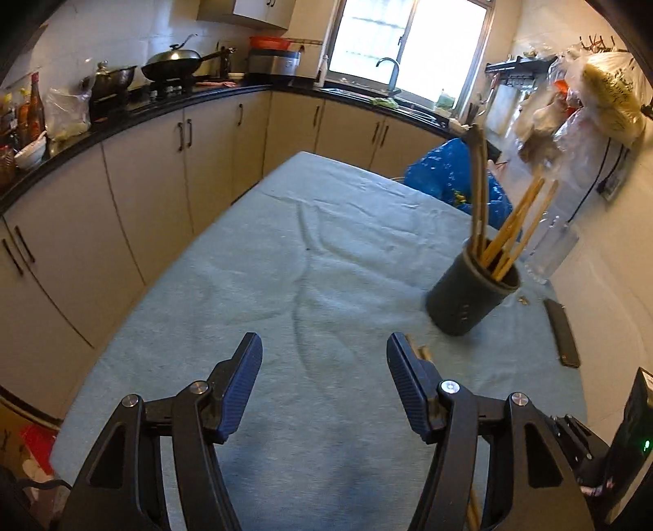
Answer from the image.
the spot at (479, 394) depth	22.3 centimetres
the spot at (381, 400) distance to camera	20.6 centimetres
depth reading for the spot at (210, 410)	6.5 centimetres
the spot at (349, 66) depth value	152.1 centimetres
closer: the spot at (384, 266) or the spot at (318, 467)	The spot at (318, 467)
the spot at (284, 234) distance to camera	33.0 centimetres
